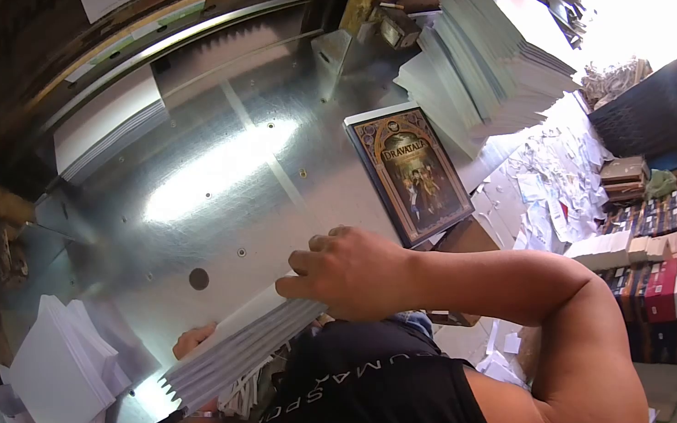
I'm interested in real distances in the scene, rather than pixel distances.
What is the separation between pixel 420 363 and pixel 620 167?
8.898ft

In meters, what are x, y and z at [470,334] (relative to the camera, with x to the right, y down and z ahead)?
(0.665, 0.632, 1.240)

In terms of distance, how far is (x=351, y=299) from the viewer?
0.262m

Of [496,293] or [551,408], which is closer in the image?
[551,408]

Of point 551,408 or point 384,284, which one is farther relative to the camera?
point 384,284

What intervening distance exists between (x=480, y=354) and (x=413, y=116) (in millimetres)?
1309

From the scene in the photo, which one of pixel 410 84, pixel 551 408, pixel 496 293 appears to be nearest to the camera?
pixel 551 408

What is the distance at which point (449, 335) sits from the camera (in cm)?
117.0

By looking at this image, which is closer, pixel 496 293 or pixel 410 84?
pixel 496 293

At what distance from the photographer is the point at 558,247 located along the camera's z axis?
150.7 centimetres

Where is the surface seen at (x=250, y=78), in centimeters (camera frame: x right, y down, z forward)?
(-20.9, -30.8, 59.1)

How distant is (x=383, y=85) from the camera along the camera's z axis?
682 mm

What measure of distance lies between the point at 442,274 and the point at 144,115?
63.9 centimetres

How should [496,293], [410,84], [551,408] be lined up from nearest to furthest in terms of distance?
[551,408]
[496,293]
[410,84]

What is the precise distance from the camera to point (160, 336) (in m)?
0.429

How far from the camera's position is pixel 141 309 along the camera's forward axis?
0.436m

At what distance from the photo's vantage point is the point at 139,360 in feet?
1.294

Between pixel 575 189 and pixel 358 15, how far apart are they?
2175mm

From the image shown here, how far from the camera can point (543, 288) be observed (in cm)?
21.7

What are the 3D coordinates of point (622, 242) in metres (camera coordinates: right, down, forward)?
(1.606, 0.178, 0.988)

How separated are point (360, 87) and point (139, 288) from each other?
2.261 feet

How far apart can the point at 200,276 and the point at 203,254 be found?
0.043 m

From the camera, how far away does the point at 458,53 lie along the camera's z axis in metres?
0.535
